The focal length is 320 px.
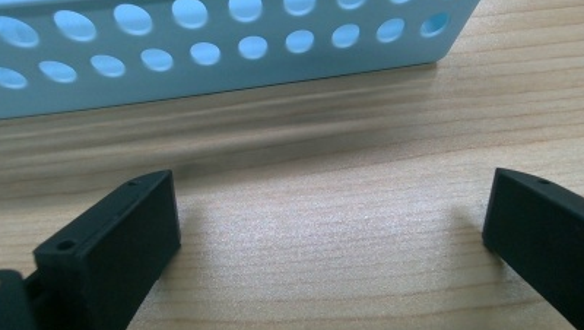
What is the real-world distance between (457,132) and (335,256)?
64mm

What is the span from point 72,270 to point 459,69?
0.455 ft

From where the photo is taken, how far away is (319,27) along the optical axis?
3.85 inches

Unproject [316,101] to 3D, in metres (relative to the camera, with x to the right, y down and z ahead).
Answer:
(0.009, -0.024, 0.121)

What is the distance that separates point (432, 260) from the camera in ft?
0.312

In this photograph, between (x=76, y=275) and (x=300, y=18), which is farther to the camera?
(x=300, y=18)

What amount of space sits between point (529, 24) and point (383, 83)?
0.247 feet

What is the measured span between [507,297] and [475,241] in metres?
0.017

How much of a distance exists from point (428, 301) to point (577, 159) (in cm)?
7.5

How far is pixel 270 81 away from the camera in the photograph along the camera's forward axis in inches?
4.69

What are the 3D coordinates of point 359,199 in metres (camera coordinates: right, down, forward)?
(0.022, 0.011, 0.104)

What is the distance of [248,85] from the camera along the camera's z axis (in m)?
0.120

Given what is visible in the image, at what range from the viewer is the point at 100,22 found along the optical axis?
0.279 ft

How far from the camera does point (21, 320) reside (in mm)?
46

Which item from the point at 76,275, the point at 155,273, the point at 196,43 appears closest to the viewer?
the point at 76,275

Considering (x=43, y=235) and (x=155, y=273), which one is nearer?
(x=155, y=273)

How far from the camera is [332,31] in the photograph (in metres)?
0.100

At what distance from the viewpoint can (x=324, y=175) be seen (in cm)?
10.8

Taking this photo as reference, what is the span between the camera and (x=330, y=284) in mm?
93

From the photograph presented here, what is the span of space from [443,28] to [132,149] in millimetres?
117

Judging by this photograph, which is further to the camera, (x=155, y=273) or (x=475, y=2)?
(x=475, y=2)

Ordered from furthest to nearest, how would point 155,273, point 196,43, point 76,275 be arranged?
point 196,43, point 155,273, point 76,275

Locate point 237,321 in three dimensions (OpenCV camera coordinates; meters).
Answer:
(-0.015, 0.044, 0.090)
